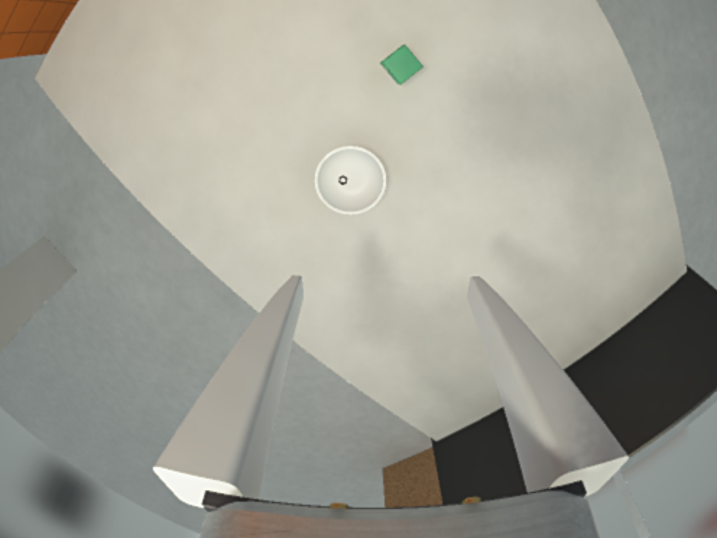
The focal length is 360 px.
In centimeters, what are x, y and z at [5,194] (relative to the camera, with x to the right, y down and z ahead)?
(-179.3, -32.5, 114.6)

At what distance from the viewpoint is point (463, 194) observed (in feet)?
1.371

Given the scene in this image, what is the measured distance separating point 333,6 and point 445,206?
27.0cm

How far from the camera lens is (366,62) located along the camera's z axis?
33.9 cm

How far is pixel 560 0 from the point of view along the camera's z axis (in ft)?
0.939

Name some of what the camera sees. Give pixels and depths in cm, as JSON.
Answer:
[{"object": "cube", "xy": [401, 64], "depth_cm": 31.3}, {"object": "bowl", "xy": [357, 184], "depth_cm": 40.7}]

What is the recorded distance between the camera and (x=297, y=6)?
304 mm

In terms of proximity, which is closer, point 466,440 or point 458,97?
point 458,97

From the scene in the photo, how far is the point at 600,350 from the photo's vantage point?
55.8 cm

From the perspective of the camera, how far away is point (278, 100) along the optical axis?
359mm

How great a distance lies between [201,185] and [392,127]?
0.797 ft

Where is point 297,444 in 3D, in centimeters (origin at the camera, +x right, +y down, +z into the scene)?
(-38.2, 108.8, 201.2)

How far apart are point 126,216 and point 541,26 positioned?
1.483 m

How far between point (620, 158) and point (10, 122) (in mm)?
2101

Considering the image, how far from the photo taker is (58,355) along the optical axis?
5.572 ft

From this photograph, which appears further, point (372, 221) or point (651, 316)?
point (651, 316)

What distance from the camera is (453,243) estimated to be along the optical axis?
1.486 ft

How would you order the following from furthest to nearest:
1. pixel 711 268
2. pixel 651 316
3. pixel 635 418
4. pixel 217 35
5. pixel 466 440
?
pixel 711 268 → pixel 466 440 → pixel 651 316 → pixel 635 418 → pixel 217 35
